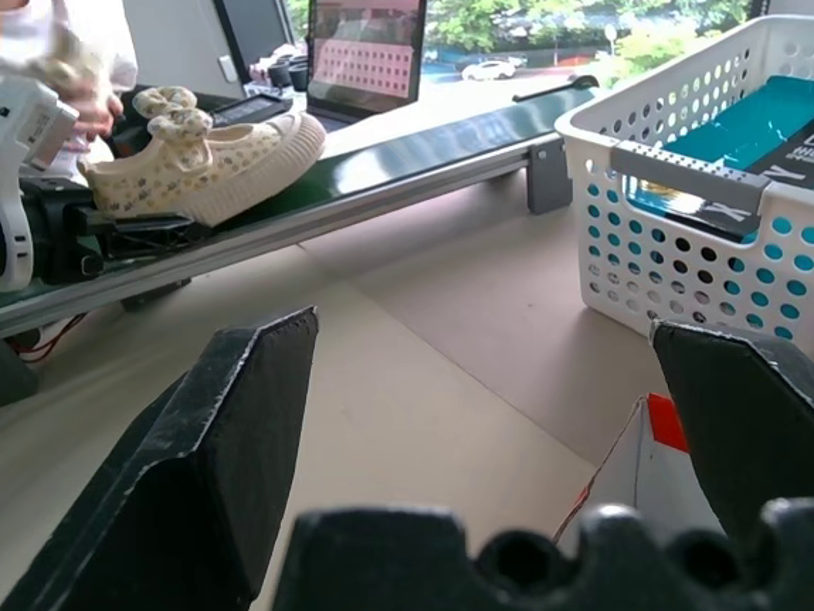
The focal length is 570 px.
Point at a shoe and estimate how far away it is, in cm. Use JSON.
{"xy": [200, 167], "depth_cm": 34.6}
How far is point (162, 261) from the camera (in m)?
0.347
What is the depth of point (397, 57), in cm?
92.5
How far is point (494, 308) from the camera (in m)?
0.415
